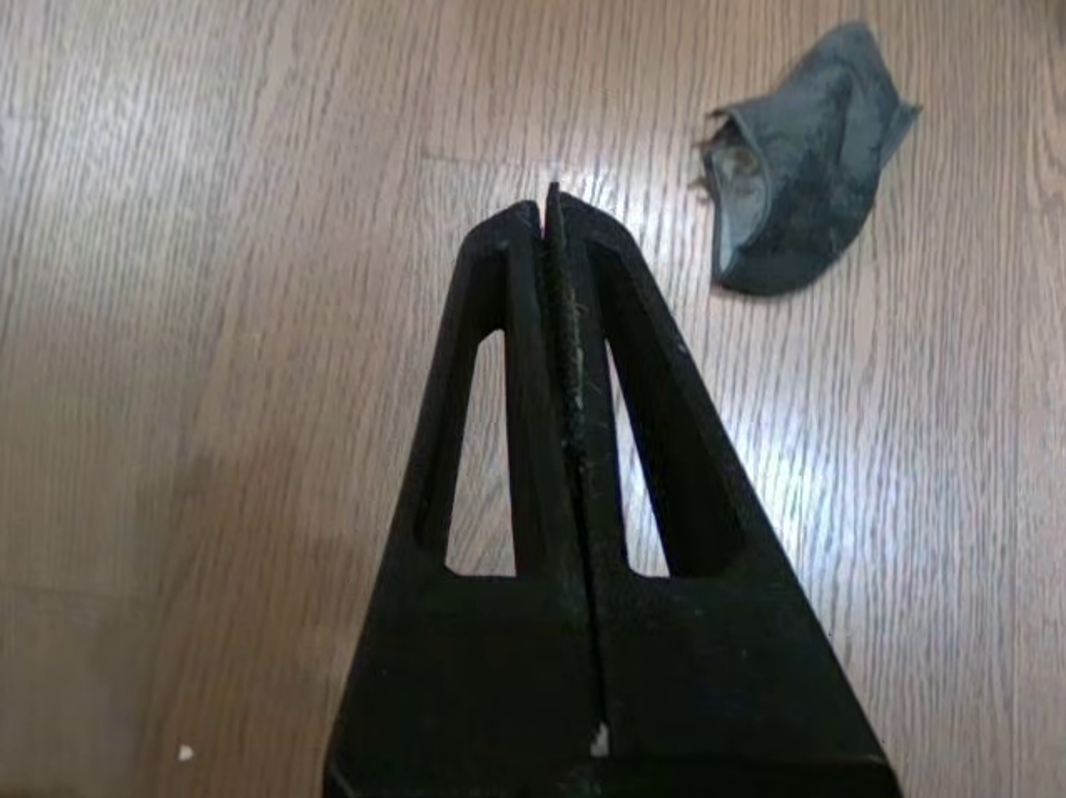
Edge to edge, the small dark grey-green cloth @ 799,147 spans 14.1 cm.
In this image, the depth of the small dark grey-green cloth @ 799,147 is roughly 62.1 cm.
